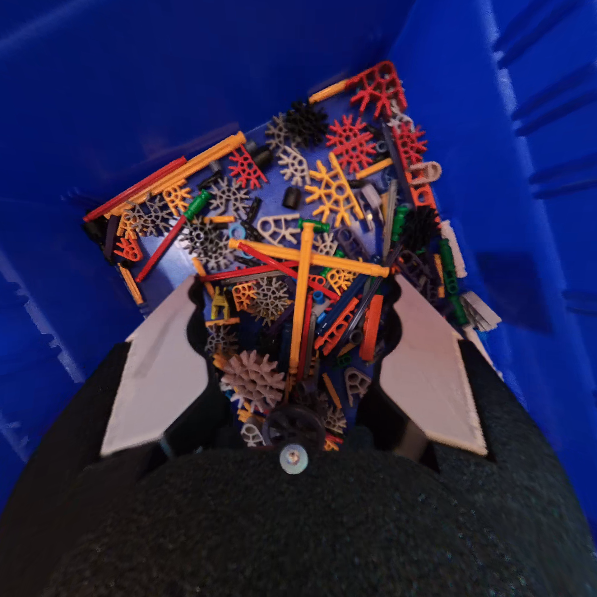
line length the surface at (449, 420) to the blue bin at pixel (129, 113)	14 cm
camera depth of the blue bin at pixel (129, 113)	9 cm
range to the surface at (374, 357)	15 cm
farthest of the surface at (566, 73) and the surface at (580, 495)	the surface at (580, 495)
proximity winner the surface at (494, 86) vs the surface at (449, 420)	the surface at (449, 420)
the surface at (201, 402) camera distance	7 cm
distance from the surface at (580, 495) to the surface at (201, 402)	21 cm
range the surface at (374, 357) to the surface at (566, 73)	13 cm
